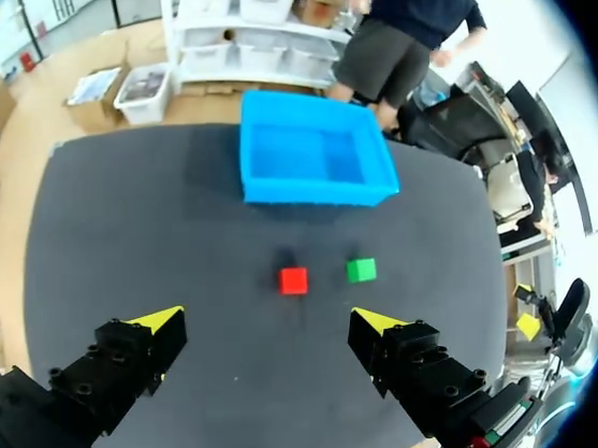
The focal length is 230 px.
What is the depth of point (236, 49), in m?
1.091
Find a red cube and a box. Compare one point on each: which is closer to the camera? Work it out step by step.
Red cube: pixel (293, 280), depth ≈ 27.3 cm
Box: pixel (314, 159), depth ≈ 36.4 cm
Comparison: 27.3 < 36.4
Closer to the camera: red cube
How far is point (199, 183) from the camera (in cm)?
32.2
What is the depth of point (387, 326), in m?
0.070
